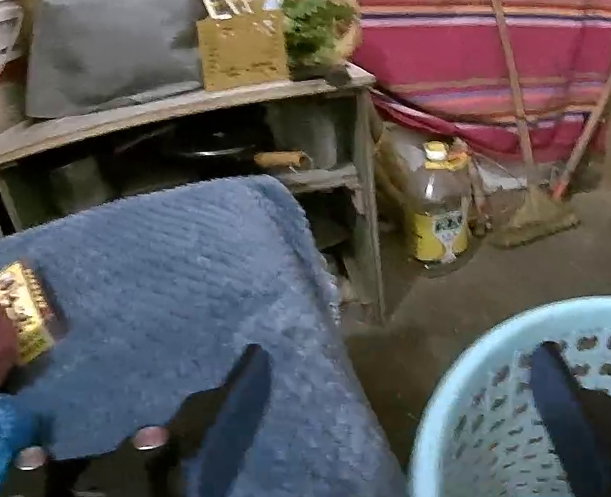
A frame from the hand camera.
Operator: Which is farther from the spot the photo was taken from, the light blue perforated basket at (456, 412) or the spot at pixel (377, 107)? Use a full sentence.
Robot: Out of the light blue perforated basket at (456, 412) and the spot at pixel (377, 107), the one further from the camera is the spot at pixel (377, 107).
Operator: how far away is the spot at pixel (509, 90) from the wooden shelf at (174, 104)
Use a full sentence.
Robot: From the wooden shelf at (174, 104) to the spot at pixel (509, 90) it is 972 millimeters.
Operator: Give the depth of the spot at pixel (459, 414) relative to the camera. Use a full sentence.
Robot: Measured from the camera, the spot at pixel (459, 414) is 199 millimeters away.
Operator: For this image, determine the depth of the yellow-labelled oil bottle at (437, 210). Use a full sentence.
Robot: Measured from the camera, the yellow-labelled oil bottle at (437, 210) is 1043 millimeters away.
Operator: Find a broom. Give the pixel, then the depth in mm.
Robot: (534, 210), 1190 millimeters
